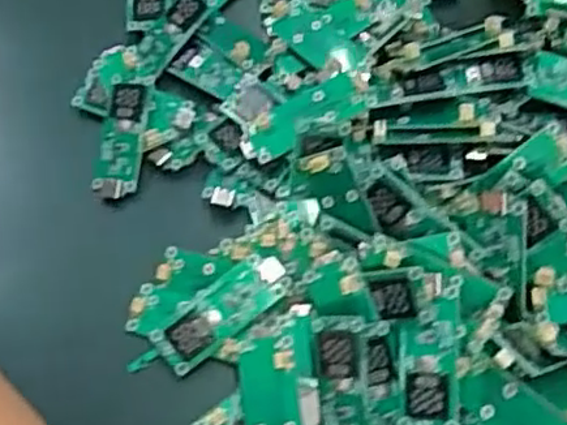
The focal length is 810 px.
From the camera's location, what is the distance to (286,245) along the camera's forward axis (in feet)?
0.957

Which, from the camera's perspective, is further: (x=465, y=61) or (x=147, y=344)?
(x=465, y=61)

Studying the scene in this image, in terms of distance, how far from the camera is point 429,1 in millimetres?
352

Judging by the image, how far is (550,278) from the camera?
0.901 feet

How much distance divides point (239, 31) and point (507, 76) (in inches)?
4.27

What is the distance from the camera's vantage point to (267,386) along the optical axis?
26.8 centimetres

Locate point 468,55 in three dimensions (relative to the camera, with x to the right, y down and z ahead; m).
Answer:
(0.070, -0.060, 0.322)

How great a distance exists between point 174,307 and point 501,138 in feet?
0.427

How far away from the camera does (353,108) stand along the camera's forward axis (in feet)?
0.998

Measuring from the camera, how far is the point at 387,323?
0.272 meters

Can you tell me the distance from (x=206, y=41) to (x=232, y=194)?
0.072 m

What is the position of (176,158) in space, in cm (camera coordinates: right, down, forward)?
(-4.2, -2.1, 31.7)

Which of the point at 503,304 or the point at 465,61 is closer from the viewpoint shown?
the point at 503,304

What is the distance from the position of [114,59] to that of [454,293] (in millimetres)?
167

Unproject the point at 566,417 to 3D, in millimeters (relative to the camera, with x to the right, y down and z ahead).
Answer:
(86, 63, 255)

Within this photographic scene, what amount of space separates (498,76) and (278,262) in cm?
11.1

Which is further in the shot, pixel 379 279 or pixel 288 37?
pixel 288 37

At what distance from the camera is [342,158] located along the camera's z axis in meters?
0.278

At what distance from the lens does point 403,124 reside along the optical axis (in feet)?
0.995

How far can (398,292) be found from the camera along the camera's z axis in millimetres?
267

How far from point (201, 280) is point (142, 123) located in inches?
2.72
